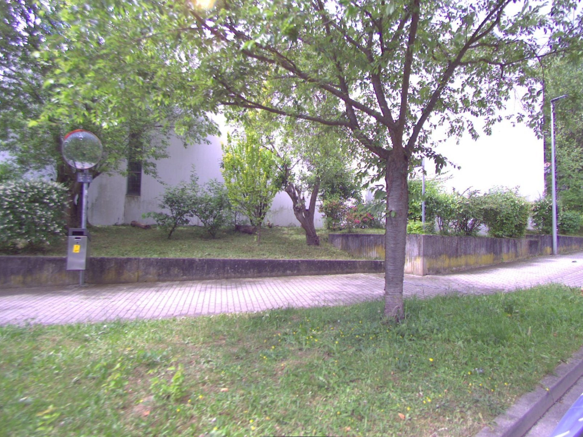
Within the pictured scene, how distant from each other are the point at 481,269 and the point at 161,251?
848cm

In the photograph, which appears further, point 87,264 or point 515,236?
point 515,236

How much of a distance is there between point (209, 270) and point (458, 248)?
6742mm

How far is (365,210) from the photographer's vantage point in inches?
208

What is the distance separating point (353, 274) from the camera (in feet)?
29.4

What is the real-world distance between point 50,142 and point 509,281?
10982 mm

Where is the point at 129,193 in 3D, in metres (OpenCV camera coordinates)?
(-6.66, -0.99, 15.12)

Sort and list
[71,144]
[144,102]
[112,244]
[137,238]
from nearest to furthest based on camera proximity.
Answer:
[144,102], [71,144], [112,244], [137,238]

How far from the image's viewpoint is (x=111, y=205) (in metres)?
14.3

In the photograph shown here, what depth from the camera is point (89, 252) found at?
7.88 meters

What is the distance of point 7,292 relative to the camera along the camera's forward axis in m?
7.27

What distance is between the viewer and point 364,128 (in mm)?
4188

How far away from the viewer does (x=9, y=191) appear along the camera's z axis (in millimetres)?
8069

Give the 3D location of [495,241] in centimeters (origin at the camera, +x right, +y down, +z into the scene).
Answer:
(654, 73, 1139)

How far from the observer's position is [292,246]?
428 inches

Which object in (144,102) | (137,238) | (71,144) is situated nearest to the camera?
(144,102)

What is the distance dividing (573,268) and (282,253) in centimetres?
793

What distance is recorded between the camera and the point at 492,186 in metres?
12.0

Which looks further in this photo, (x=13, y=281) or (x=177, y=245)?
(x=177, y=245)

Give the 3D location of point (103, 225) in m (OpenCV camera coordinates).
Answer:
(-6.97, 0.24, 13.68)

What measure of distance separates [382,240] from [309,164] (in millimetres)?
2989

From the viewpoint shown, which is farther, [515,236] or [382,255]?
[515,236]

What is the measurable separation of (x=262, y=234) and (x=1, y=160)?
9.80 meters
